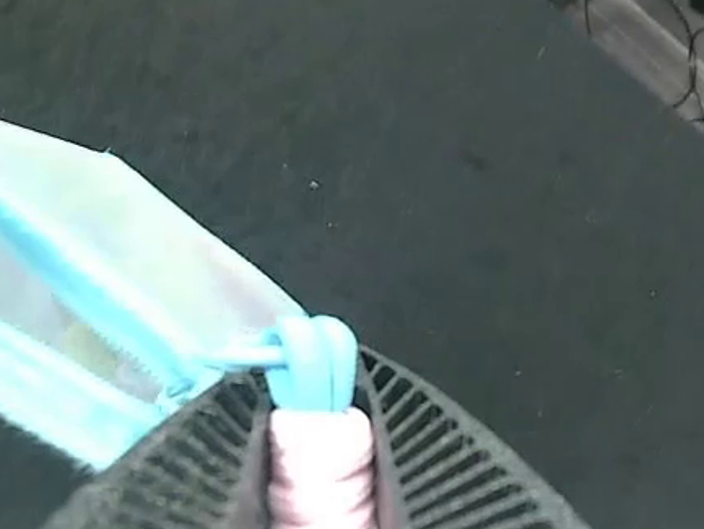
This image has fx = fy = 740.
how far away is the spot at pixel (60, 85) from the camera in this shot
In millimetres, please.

351 mm

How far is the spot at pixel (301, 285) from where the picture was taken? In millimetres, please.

345 mm

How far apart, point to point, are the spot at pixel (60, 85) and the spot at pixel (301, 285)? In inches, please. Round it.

6 in

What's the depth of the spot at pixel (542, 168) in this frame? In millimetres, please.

399 mm

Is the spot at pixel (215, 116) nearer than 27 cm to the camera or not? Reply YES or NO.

NO

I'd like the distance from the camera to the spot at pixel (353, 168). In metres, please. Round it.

0.37 m

